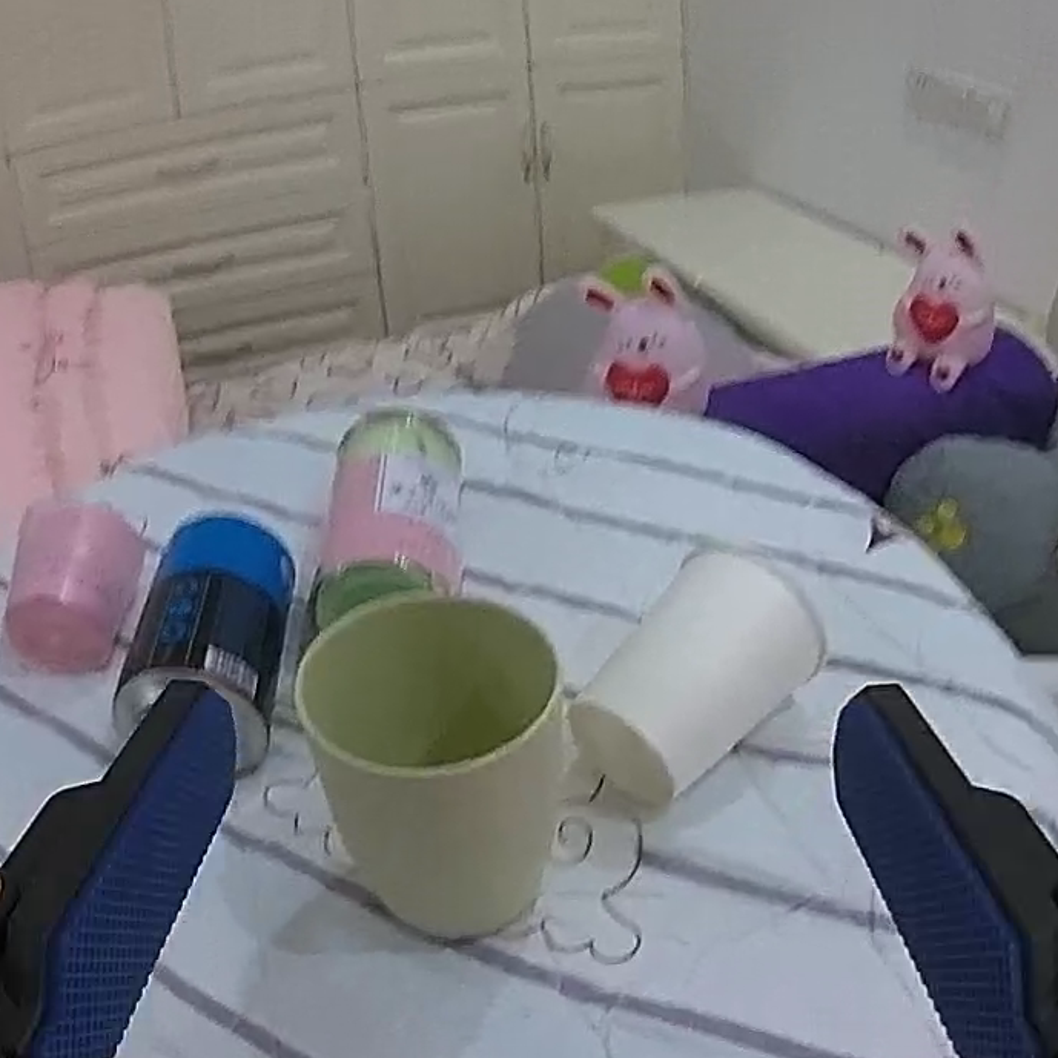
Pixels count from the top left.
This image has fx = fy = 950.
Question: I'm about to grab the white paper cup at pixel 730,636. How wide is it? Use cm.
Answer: 5.9

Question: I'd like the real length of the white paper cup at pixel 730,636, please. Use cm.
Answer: 10.0

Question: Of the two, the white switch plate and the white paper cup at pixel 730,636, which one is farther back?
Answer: white switch plate

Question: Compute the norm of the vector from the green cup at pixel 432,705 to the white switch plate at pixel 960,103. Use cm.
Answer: 140.0

